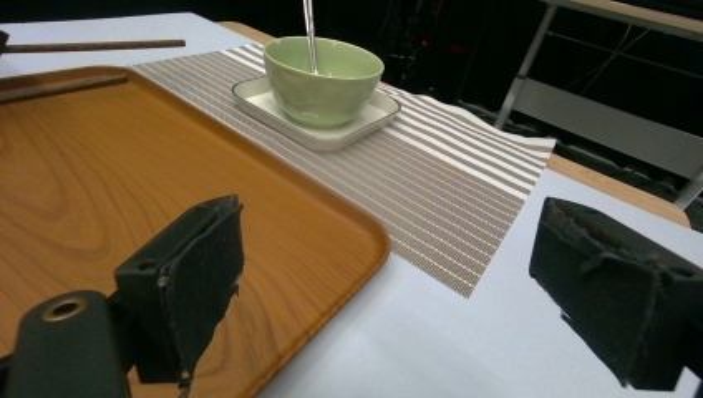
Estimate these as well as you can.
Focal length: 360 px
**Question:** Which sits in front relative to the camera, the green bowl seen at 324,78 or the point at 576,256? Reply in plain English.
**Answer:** The closer one is the point at 576,256.

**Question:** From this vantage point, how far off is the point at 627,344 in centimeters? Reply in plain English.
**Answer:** Around 6.4 cm.

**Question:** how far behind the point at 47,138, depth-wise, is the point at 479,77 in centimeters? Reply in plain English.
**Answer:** By about 146.9 cm.

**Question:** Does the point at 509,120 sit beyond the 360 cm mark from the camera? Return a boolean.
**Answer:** false

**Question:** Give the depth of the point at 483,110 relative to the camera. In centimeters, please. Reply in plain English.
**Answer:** Maybe 182.5 cm.

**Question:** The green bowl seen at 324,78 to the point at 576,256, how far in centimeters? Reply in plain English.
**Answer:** About 27.6 cm, straight-line.

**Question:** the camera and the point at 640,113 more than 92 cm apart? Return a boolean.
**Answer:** true

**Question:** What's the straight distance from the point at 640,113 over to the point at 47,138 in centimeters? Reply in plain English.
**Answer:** They're about 185.2 cm apart.

